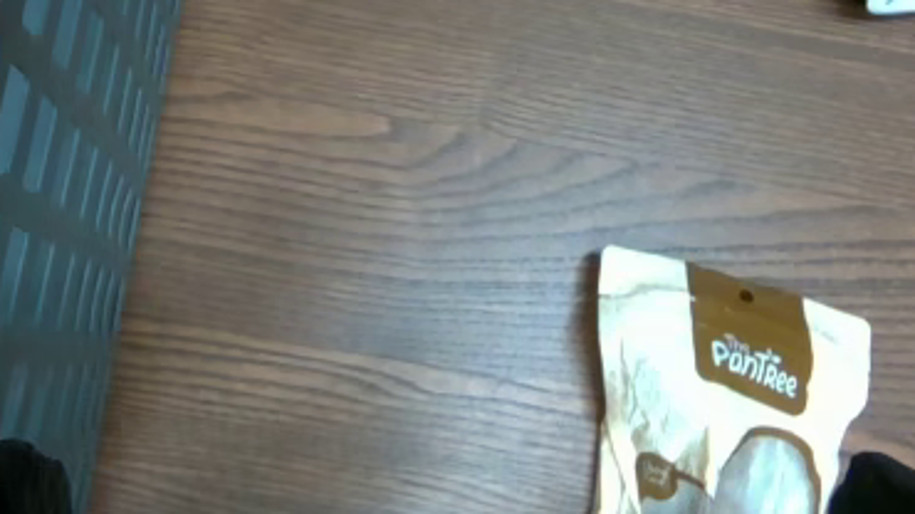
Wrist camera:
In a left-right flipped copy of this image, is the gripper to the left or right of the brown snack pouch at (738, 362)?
right
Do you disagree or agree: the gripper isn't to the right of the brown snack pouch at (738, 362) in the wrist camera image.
agree
